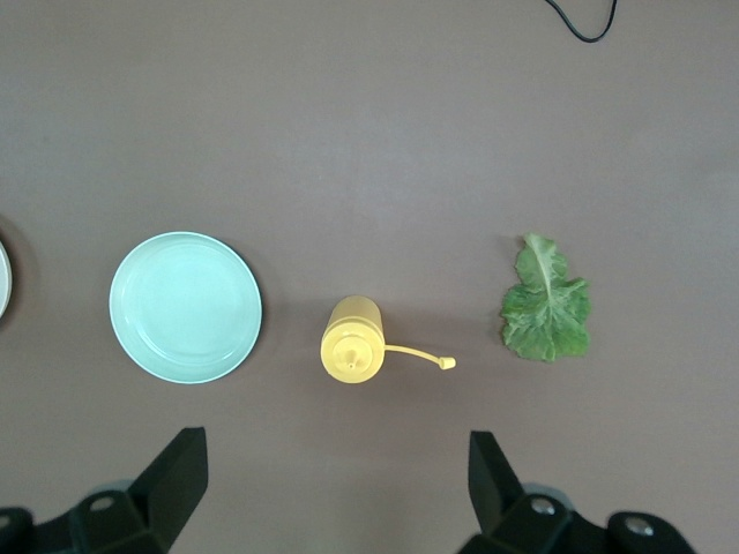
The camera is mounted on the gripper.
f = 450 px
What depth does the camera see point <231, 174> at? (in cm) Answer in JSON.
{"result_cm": 57.6}
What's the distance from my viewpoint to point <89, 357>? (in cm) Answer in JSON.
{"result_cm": 60.9}
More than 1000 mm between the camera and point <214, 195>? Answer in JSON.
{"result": false}
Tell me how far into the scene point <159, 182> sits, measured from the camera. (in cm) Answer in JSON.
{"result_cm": 58.0}
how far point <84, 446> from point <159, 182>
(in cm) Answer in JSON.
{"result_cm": 38.6}
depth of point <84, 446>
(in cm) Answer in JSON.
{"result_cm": 62.4}
